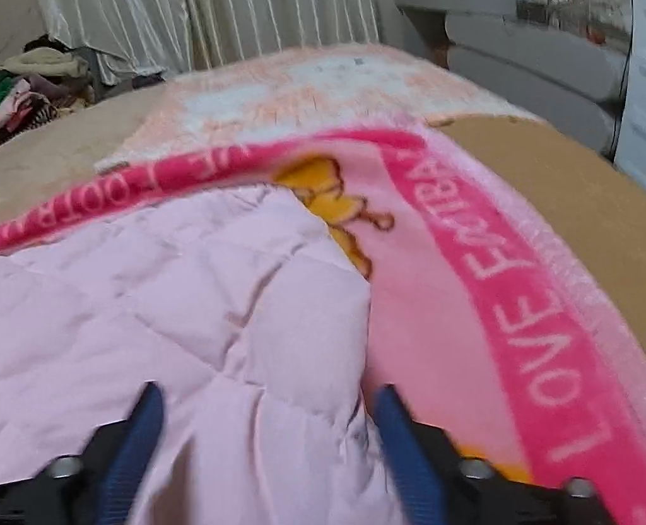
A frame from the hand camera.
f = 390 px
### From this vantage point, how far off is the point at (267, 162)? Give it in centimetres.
43.6cm from the camera.

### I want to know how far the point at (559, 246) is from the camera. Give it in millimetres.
Approximately 296mm.

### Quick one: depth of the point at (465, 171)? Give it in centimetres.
Close to 39.7cm.

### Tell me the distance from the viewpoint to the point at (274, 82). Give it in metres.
Approximately 0.915m.

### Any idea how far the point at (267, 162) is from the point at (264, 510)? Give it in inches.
Straight line: 15.4in.

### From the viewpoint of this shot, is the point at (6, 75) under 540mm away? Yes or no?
no

